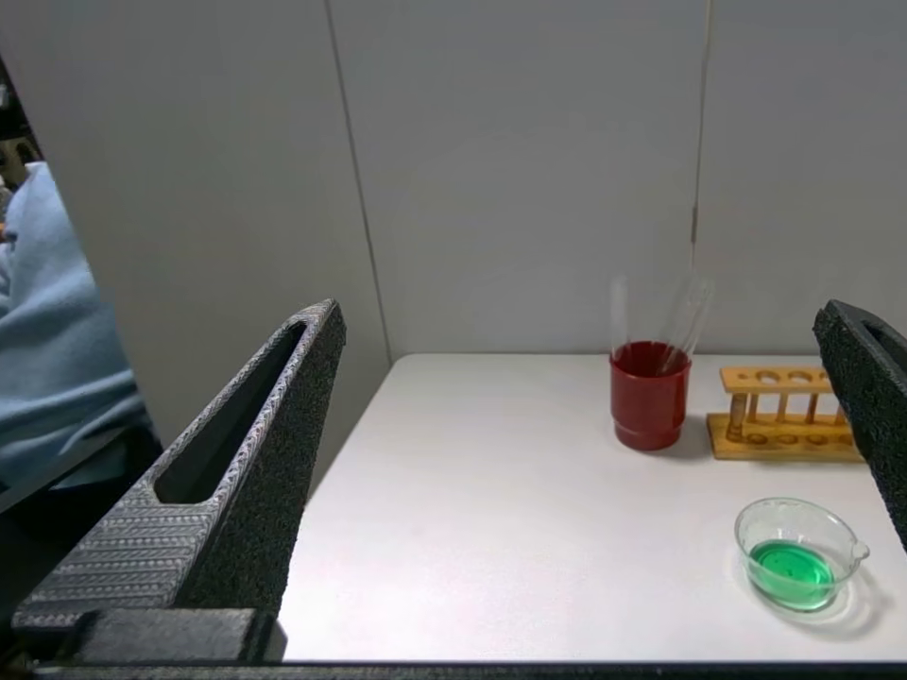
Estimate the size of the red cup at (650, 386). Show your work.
True size: about 11.2 cm
Opposite edges: (650, 341), (650, 450)
Size in pixels = 450 - 341 = 109 px
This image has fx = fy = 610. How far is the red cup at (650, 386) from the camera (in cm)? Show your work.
Depth = focal length * true size / size in pixels = 610 * 11.2 / 109 = 62.7 cm
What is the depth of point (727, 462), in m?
0.59
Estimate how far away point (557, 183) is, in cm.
71.5
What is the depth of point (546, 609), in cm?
45.5
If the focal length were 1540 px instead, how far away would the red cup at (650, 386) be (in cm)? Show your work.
Depth = focal length * true size / size in pixels = 1540 * 11.2 / 109 = 158.2 cm
